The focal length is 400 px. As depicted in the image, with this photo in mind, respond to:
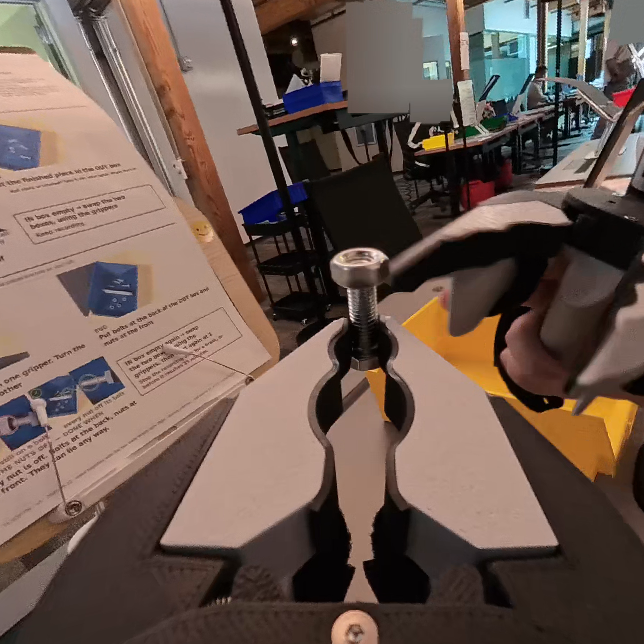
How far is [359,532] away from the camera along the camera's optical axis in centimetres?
39.7

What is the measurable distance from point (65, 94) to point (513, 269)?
50.6 centimetres

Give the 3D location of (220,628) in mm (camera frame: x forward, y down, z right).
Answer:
(49, 39, -12)

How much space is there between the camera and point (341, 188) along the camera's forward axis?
3.740ft

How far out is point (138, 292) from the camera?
0.431 m

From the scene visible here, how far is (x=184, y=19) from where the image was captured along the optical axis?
195.48 inches

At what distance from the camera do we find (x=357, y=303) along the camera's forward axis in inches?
5.25

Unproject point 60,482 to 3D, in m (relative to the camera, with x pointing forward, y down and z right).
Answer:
(0.338, 0.130, -0.203)

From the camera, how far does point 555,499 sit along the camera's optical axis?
6.4 cm

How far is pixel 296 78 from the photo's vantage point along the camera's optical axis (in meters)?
2.374

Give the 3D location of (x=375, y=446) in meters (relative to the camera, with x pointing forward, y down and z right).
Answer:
(0.507, 0.165, 0.076)

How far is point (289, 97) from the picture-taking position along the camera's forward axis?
2.420 m

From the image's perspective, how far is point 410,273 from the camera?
0.438 ft
